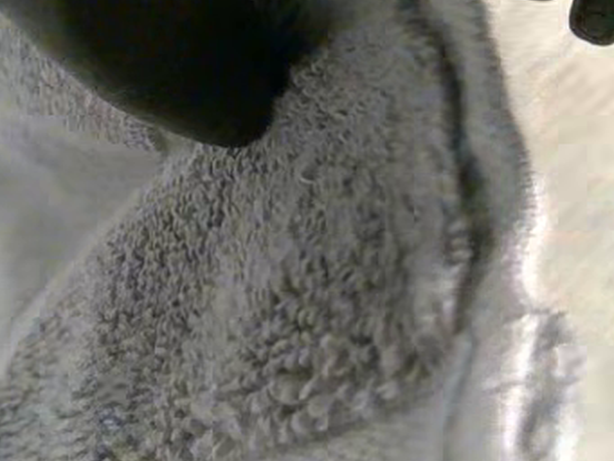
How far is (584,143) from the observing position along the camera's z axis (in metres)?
0.548

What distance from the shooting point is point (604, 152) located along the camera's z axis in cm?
54.4

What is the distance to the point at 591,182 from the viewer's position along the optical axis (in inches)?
21.42

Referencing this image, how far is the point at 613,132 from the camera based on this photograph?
21.42 inches

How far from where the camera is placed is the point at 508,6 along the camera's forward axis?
0.570 meters

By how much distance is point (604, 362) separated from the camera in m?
0.530

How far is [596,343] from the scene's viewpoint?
0.532 metres
